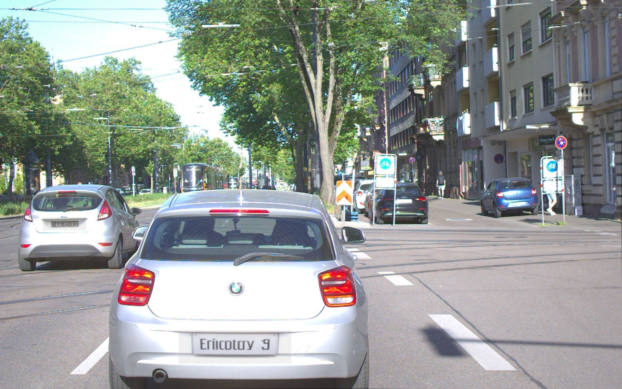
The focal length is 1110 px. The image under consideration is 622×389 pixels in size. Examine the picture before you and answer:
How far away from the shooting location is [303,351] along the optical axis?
23.2 feet

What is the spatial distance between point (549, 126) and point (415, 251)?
24403mm

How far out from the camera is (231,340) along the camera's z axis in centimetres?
702

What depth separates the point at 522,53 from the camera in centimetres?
5532

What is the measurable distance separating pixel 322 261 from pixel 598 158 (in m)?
36.2

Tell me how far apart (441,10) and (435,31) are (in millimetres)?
2344

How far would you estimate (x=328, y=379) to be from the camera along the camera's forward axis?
6656 mm

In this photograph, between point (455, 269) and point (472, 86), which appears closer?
point (455, 269)

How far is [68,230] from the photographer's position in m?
17.7

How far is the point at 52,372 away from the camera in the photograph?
342 inches

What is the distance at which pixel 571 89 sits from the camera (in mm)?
41015

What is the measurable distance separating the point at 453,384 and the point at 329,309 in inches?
75.2

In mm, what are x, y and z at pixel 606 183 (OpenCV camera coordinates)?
(10684, -235, 39799)

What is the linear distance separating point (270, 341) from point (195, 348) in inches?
17.6

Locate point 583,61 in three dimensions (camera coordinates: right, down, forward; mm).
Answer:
(10540, -4932, 42571)

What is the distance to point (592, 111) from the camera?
39.5 meters

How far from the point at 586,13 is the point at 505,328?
32448 mm

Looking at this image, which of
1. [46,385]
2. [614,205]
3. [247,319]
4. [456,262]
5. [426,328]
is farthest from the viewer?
[614,205]

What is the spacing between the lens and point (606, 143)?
3964cm

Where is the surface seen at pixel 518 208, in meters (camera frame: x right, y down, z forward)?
(8.26, 0.72, 43.79)

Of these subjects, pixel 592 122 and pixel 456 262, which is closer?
pixel 456 262

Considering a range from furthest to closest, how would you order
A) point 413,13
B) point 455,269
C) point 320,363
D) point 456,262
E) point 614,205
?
point 413,13
point 614,205
point 456,262
point 455,269
point 320,363

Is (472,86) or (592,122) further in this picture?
(472,86)
